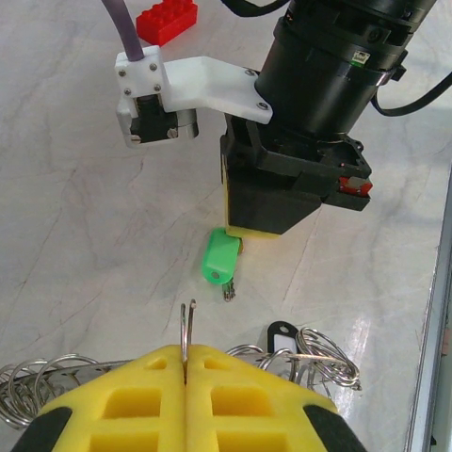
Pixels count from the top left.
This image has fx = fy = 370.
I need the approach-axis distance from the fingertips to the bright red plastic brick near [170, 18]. Approx. 35.7 centimetres.
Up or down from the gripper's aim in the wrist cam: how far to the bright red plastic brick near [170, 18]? Up by 9.9 centimetres.
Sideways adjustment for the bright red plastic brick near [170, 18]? Left by 1.2 centimetres.
